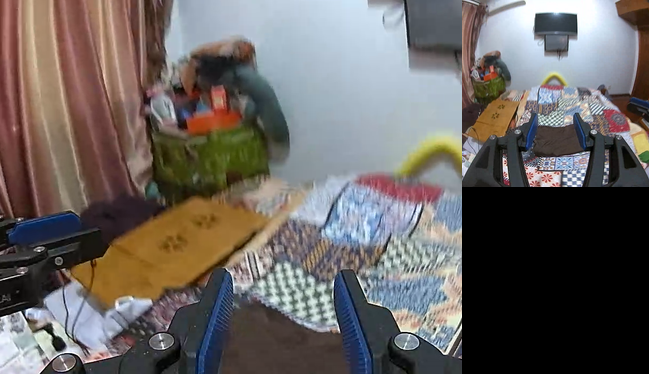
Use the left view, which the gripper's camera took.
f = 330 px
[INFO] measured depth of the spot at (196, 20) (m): 2.04
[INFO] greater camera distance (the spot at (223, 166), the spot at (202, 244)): spot at (223, 166)
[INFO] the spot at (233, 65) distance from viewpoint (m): 1.71
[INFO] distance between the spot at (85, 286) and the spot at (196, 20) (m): 1.89
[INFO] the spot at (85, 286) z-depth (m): 0.75
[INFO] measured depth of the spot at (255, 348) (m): 0.39
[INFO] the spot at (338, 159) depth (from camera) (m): 1.70
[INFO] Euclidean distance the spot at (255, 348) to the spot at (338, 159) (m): 1.46
